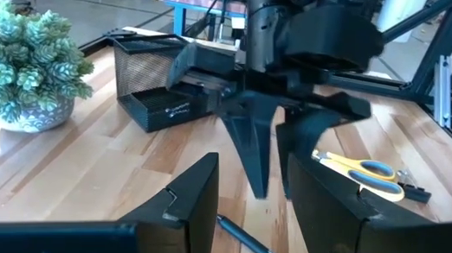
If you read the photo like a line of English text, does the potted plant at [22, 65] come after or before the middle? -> before
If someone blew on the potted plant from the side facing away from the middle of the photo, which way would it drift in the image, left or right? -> right
